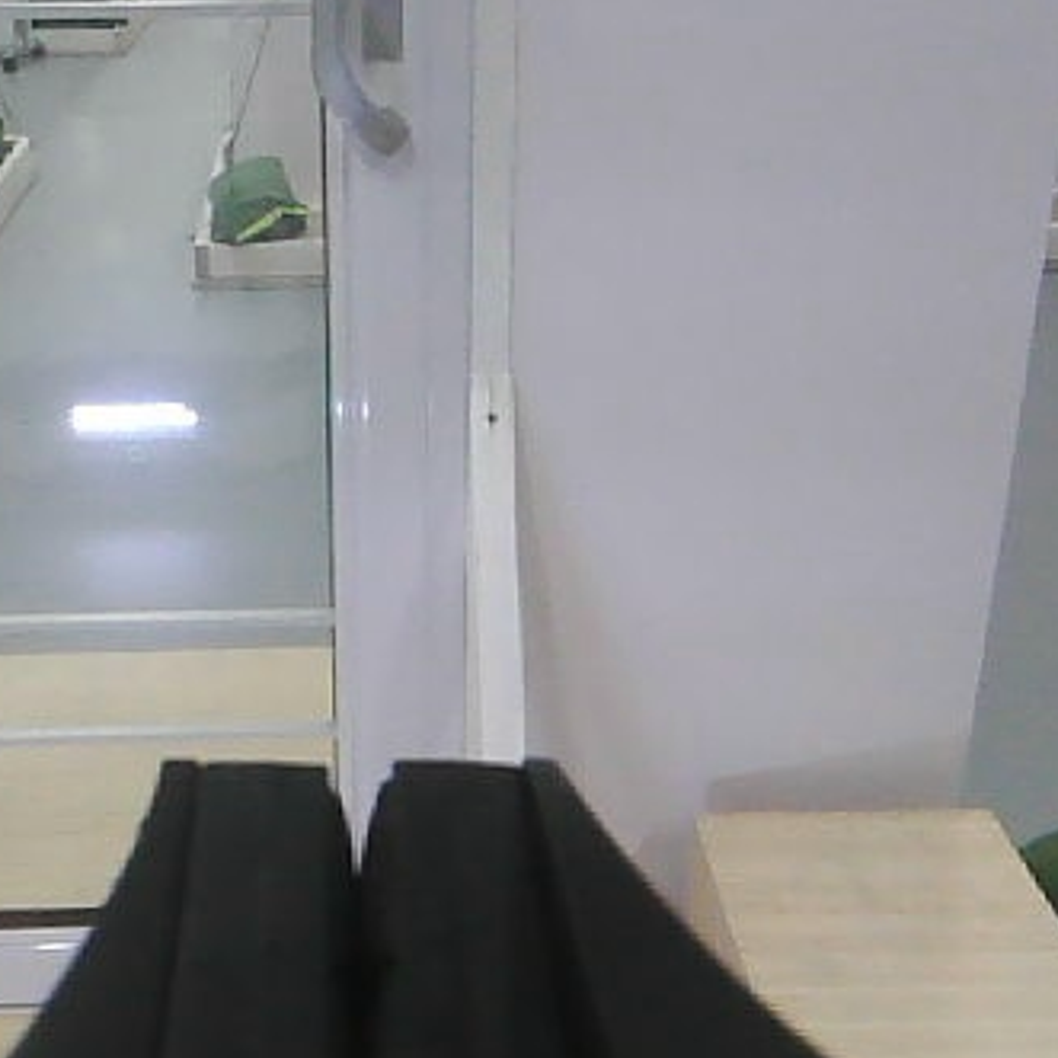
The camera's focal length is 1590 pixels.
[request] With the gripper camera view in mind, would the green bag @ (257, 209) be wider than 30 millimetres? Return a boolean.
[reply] True
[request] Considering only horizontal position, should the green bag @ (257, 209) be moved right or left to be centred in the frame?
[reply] Right
